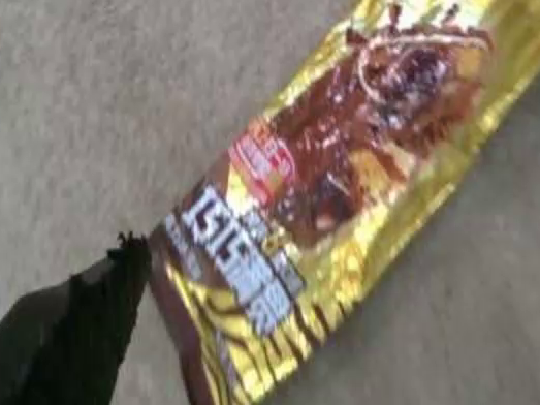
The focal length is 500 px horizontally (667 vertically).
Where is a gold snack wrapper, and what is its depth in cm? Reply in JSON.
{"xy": [292, 226], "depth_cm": 18.9}
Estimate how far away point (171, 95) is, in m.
0.223
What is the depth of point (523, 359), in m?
0.170
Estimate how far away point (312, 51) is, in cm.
19.9
